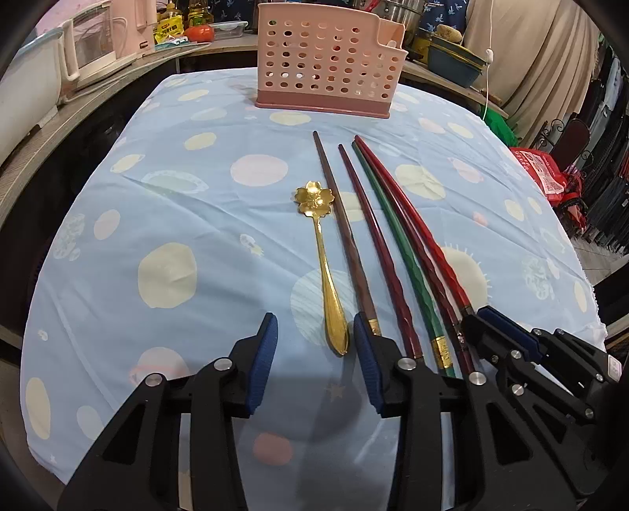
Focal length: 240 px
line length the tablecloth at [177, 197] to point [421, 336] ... 7.9 in.
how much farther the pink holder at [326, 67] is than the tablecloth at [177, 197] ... 2.3 in.
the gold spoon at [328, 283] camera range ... 5.6 in.
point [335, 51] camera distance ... 8.1 in.
